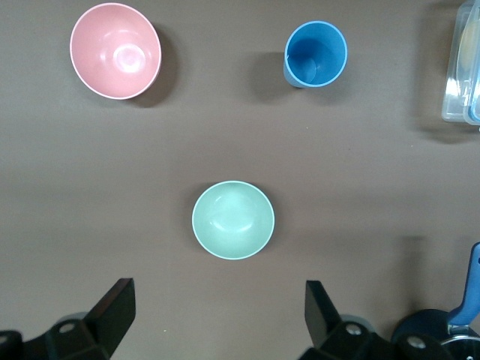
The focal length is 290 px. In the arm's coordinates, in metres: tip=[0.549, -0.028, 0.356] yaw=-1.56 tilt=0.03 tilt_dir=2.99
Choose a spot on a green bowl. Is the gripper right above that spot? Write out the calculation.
Green bowl: pixel (232, 217)
Going straight down, the gripper lands at: (234, 185)
Error right in the image ≈ -0.005 m
Error up in the image ≈ -0.059 m
Image right, in the arm's axes = (cos(yaw), sin(yaw)) = (cos(-1.56), sin(-1.56)) = (0.011, -1.000)
Image up, in the arm's axes = (-sin(yaw), cos(yaw)) = (1.000, 0.011)
Move = error right * image right + error up * image up = -0.005 * (0.011, -1.000) + (-0.059) * (1.000, 0.011) = (-0.059, 0.004) m
Goal = tip + move = (0.549, -0.028) + (-0.059, 0.004) = (0.490, -0.024) m
Distance to move = sqrt((-0.059)^2 + 0.004^2) = 0.059 m
Lined up (within 0.02 m)? 0.059 >= 0.02, so no
